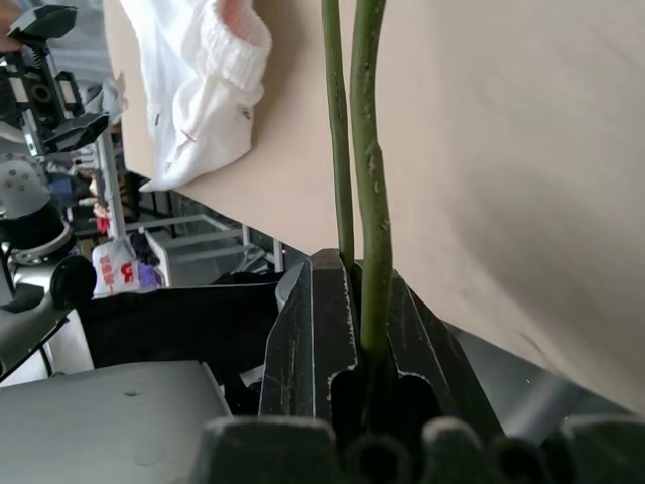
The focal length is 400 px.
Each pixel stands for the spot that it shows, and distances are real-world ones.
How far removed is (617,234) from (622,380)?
40 millimetres

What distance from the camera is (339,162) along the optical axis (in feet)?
0.288

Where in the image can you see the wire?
(367, 120)

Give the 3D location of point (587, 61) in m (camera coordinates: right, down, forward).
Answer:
(0.067, -0.045, 0.099)

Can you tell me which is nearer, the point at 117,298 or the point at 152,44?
the point at 152,44

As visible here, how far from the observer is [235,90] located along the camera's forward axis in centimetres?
22.5

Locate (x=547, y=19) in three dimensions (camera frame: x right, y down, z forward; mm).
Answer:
(60, -58, 104)

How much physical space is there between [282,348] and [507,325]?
9.7cm

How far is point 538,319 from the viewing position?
4.80 inches

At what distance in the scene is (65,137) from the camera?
0.307 meters

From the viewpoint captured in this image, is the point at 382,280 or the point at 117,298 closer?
the point at 382,280

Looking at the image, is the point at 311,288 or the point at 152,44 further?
the point at 152,44

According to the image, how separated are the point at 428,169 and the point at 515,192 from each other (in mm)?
34

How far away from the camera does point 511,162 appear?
119 mm

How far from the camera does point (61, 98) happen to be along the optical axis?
32.2 centimetres

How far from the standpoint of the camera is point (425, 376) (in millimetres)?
57

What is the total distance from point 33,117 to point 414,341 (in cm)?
36.0

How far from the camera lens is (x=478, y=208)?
131mm
